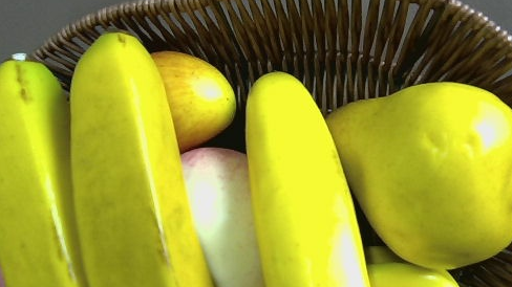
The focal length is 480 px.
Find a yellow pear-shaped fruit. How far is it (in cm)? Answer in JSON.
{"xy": [434, 153], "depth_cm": 18.1}
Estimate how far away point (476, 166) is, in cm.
17.9
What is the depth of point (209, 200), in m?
0.206
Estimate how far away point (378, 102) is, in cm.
21.6
